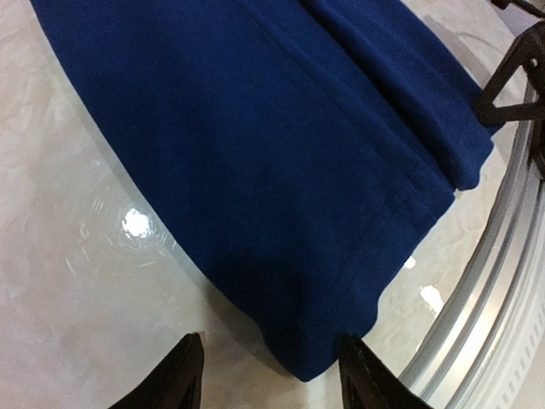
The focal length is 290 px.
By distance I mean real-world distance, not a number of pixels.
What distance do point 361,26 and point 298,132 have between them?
0.097 m

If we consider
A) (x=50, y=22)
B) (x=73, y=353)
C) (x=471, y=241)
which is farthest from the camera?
(x=471, y=241)

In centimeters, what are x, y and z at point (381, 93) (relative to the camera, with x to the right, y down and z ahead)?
(6.4, -6.2, 15.1)

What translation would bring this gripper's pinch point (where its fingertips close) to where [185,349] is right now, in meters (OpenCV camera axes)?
(-0.027, -0.007, -0.014)

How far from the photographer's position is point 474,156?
0.517 feet

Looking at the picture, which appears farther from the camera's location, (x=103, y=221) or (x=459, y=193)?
(x=459, y=193)

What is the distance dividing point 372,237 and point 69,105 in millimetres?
150

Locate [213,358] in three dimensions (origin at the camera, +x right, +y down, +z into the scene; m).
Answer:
(-0.022, 0.061, 0.099)

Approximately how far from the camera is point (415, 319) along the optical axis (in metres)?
0.127

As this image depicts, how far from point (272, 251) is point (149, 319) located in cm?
5.4

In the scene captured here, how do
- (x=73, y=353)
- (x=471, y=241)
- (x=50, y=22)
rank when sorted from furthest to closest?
1. (x=471, y=241)
2. (x=50, y=22)
3. (x=73, y=353)

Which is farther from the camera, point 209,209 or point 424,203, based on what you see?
point 424,203

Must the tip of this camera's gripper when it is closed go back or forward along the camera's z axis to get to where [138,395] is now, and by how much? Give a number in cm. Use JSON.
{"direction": "back", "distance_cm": 3.8}

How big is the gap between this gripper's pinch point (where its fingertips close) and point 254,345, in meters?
0.015

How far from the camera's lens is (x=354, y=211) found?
0.411 feet

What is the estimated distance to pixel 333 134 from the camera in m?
0.132

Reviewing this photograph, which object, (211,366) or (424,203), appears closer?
(211,366)

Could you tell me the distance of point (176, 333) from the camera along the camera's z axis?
3.86 inches

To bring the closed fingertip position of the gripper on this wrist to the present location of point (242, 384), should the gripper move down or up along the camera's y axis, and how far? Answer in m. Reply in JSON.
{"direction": "down", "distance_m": 0.021}

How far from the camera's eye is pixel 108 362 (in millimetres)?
88

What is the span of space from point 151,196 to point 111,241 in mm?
24

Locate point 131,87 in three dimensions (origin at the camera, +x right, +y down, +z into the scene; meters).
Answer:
(-0.061, -0.050, 0.111)

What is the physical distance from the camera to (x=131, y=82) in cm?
11.2

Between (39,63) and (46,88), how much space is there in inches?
0.75

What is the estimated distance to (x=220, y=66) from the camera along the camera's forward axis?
4.89 inches

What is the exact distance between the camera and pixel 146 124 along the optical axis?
109mm

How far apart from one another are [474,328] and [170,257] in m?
0.178
